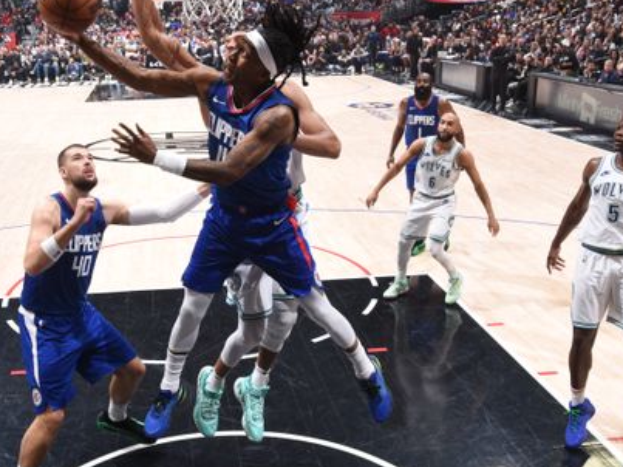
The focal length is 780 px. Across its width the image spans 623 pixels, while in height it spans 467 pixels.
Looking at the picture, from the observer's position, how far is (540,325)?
21.0 feet

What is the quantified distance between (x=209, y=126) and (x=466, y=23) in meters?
25.9

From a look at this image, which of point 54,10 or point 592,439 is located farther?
point 592,439

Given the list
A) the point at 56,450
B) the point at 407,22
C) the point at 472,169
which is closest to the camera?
the point at 56,450

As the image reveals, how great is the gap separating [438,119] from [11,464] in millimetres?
4810

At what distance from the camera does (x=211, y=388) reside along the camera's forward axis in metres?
4.32

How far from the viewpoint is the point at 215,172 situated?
10.3ft

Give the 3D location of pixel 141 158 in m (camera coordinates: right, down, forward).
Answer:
(-0.60, -0.27, 2.70)

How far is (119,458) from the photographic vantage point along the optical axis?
4.29 m

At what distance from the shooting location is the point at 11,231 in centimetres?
869

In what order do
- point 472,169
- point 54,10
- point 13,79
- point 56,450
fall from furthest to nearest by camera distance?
point 13,79, point 472,169, point 56,450, point 54,10

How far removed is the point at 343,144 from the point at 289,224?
393 inches

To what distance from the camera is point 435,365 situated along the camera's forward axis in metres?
5.56

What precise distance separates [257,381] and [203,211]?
570 cm

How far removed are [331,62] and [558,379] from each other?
24.8 meters

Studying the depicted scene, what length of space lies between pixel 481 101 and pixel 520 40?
5.56 m

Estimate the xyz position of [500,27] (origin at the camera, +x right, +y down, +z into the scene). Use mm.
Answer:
(6030, -6690, 26234)

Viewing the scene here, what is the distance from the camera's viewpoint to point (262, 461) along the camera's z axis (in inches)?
171

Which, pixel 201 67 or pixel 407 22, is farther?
pixel 407 22

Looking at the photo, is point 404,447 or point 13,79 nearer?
point 404,447

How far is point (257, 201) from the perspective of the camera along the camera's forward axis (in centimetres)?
373

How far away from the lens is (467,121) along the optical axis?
16.5m

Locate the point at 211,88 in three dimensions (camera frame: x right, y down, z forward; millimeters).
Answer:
(-492, -702, 3753)
